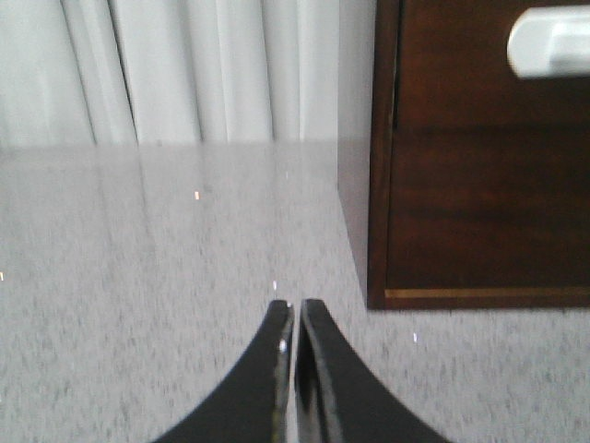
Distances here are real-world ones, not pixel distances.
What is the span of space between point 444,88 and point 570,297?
0.159 metres

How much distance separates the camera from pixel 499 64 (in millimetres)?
249

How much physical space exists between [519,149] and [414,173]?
0.060m

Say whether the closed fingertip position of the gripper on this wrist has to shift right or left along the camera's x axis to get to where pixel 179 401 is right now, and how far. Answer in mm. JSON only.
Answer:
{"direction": "left", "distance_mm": 60}

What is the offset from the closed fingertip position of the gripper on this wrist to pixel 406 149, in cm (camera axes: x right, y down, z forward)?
(6.5, -6.5, 15.0)

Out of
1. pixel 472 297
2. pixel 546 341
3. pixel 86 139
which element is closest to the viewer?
pixel 546 341

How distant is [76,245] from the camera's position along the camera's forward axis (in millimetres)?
428

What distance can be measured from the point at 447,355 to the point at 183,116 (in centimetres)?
65.1

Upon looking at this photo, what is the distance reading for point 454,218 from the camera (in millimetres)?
280

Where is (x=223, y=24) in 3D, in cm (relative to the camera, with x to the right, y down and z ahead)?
(-11.8, -29.0, 74.5)

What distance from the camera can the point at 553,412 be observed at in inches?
8.60

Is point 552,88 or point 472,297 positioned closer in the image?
point 552,88

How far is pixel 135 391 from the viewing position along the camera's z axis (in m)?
0.244

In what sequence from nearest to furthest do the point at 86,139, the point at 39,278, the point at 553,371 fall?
the point at 553,371 → the point at 39,278 → the point at 86,139

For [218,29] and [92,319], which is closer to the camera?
[92,319]

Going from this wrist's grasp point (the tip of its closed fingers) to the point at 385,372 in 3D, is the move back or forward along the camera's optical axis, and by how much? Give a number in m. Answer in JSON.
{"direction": "forward", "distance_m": 0.133}

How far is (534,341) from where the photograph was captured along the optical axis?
0.269 metres

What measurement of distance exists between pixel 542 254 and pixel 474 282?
0.044 meters

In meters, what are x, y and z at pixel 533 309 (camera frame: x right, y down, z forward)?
(0.154, 0.069, 0.297)

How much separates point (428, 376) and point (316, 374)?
0.191m

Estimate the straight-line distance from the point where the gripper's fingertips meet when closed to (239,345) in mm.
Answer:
172

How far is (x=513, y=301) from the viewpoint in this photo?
295mm

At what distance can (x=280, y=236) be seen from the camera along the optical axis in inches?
16.83

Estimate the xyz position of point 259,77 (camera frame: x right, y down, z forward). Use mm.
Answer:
(-62, -214, 779)

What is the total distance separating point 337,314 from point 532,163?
151 millimetres

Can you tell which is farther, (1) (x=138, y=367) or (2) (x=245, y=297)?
(2) (x=245, y=297)

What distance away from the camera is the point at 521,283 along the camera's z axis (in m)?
0.294
